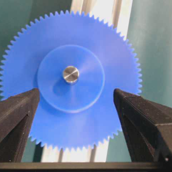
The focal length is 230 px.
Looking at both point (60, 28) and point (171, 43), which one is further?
point (171, 43)

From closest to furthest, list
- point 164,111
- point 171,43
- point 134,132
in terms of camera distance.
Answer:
point 164,111 → point 134,132 → point 171,43

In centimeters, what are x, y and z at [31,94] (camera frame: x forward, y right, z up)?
(14.5, -3.5, -0.5)

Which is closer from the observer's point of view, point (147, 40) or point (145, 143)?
point (145, 143)

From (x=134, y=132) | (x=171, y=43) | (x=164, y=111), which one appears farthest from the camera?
(x=171, y=43)

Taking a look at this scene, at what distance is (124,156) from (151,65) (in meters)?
0.098

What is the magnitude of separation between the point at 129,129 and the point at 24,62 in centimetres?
8.7

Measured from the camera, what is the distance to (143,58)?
24.4 cm

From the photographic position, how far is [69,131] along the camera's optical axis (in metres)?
0.171

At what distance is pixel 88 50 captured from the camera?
0.529 ft

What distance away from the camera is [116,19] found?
231 mm

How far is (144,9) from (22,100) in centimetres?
18.9

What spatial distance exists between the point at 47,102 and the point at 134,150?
70 millimetres

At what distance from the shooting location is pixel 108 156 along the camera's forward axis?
8.84 inches

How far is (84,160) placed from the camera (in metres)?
0.211

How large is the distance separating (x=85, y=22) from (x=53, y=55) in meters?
0.038

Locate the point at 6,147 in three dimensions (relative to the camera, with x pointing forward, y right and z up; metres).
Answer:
(0.126, -0.044, -0.034)

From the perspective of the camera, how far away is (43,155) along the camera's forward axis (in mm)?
200

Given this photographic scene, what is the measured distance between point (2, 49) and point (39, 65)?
0.089 m

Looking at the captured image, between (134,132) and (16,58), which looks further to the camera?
(16,58)

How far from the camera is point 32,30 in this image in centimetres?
16.9

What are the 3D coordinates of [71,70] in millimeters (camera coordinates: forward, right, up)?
(144, -9, 10)

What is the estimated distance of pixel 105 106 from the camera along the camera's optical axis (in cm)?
17.1
